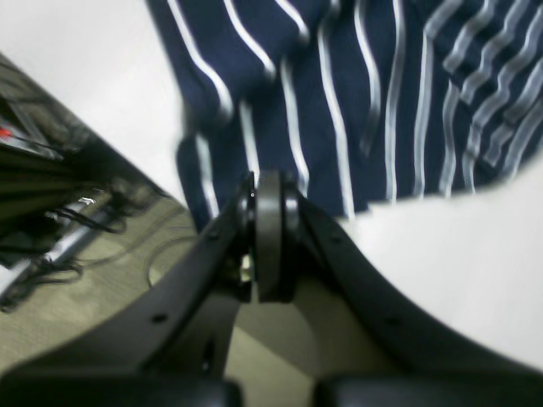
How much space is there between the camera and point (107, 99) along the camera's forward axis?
5.50 inches

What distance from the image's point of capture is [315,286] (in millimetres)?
82

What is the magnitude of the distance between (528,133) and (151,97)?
12.13 inches

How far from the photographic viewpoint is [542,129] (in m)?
0.28

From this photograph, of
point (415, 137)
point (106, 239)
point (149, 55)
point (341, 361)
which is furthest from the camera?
point (106, 239)

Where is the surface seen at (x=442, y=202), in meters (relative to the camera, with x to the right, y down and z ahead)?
(0.132, -0.001, 0.239)

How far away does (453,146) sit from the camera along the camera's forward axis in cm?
23.6

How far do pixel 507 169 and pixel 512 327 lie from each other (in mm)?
157

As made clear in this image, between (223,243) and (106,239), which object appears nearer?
(223,243)

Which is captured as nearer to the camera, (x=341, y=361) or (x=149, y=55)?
(x=341, y=361)

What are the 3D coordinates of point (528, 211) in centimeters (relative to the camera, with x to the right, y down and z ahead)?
(23.8, 0.7, 28.6)

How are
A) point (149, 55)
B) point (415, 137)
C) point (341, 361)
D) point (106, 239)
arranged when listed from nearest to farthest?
point (341, 361) < point (149, 55) < point (415, 137) < point (106, 239)

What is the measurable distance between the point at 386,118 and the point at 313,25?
0.252ft

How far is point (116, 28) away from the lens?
139 millimetres

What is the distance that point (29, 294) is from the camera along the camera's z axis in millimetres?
750

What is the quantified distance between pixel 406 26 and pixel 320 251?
0.19 m

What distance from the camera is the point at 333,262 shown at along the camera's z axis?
0.07 m

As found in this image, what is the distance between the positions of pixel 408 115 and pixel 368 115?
39 mm

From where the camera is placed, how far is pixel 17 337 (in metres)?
0.75

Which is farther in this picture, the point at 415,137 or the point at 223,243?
the point at 415,137

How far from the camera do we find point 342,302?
2.57 inches

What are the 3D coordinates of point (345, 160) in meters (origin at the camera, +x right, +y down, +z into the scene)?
(0.046, -0.027, 0.195)

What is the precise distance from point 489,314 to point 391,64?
0.24 meters
